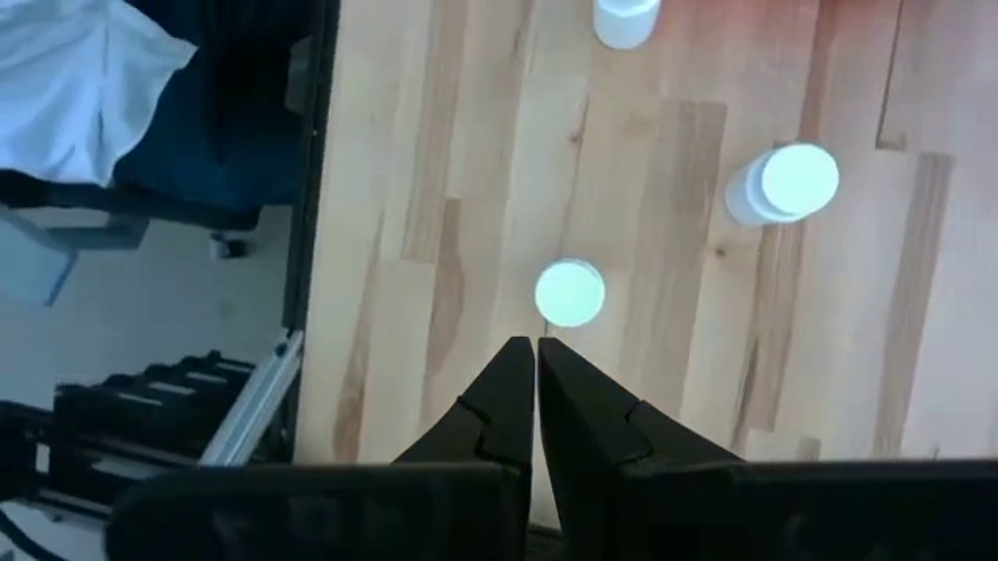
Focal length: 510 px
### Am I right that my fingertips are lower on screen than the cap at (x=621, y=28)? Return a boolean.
True.

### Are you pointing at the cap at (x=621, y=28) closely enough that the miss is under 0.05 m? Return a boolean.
false

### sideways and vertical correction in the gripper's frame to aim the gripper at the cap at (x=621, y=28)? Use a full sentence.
Aligning the claw with the cap at (x=621, y=28) in gripper coordinates takes 0.064 m to the right and 0.090 m up.

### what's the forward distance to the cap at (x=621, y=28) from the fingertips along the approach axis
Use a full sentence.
Only counting the approach direction, the cap at (x=621, y=28) is forward of the fingertip plane by 0.240 m.

